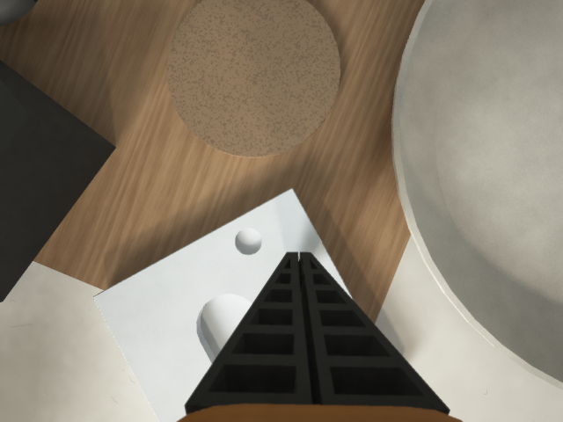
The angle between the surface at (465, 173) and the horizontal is 0°.
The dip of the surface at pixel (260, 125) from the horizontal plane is 0°.
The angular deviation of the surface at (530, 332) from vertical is 63°.
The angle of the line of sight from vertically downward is 1°.
